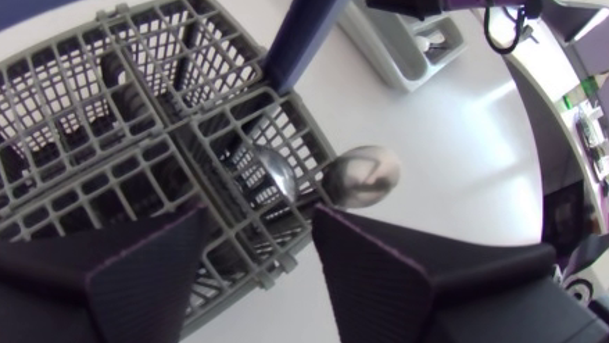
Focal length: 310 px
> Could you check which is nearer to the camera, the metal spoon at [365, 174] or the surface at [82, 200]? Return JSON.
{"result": "surface at [82, 200]"}
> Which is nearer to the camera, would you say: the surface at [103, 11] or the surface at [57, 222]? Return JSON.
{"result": "surface at [57, 222]"}
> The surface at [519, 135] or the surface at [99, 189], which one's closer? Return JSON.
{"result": "surface at [99, 189]"}
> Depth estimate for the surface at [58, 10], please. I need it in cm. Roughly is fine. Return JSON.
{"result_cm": 22}
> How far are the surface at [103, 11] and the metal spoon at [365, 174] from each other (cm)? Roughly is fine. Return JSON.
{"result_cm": 15}
